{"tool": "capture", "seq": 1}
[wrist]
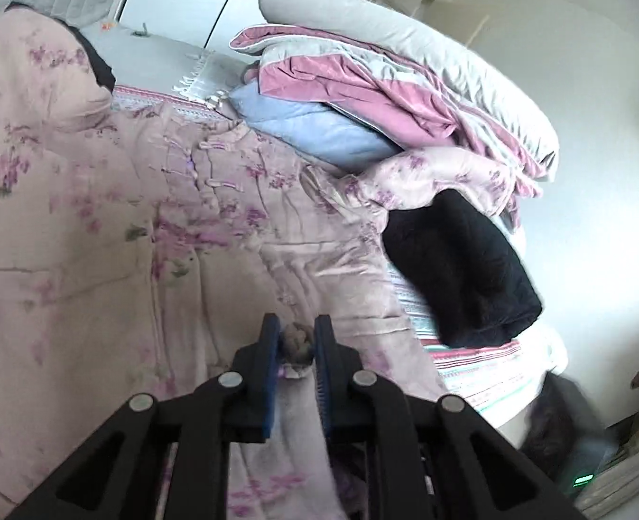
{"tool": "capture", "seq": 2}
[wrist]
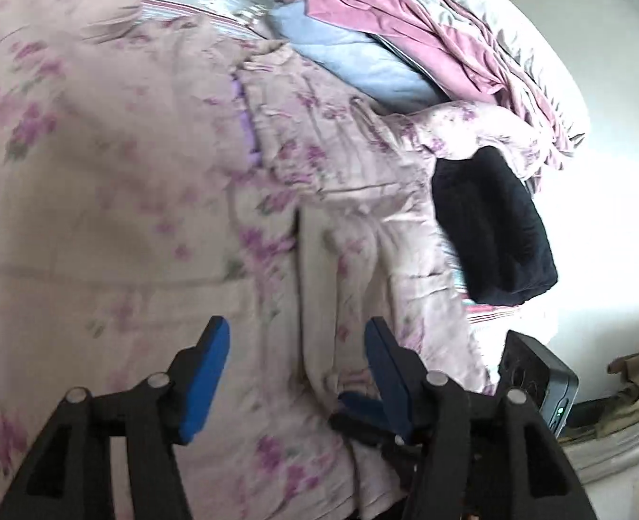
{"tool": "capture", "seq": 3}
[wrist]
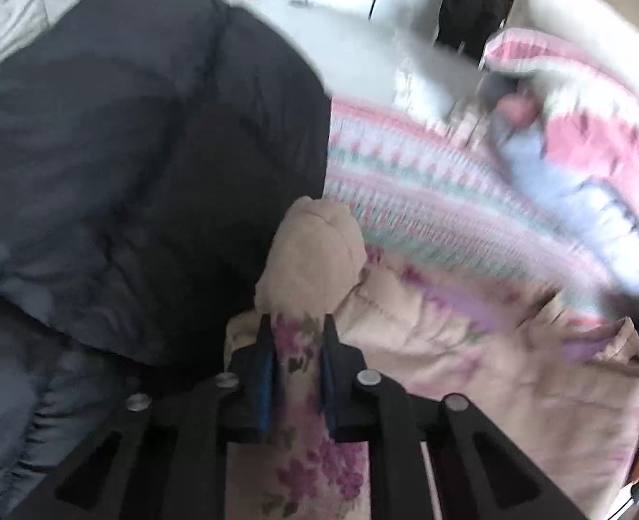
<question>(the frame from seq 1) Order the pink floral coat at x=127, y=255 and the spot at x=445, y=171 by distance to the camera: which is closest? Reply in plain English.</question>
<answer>Going with the pink floral coat at x=127, y=255.</answer>
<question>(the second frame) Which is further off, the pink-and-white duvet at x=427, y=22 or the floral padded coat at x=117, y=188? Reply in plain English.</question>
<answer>My answer is the pink-and-white duvet.</answer>
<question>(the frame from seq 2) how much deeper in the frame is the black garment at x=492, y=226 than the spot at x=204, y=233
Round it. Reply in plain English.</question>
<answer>Around 28 cm deeper.</answer>
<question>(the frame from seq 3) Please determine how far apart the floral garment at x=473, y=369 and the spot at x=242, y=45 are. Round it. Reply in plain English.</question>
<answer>Best guess: 34 cm.</answer>
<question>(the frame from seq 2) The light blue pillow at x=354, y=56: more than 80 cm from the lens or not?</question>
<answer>No</answer>
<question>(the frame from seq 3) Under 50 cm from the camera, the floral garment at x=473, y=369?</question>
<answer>Yes</answer>
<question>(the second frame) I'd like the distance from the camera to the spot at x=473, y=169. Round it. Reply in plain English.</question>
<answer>Estimated at 53 cm.</answer>
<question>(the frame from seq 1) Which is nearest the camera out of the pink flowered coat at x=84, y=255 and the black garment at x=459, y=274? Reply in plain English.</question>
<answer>The pink flowered coat is closer.</answer>
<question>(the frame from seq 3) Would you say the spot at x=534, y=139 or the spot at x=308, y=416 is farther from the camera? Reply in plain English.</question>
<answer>It would be the spot at x=534, y=139.</answer>
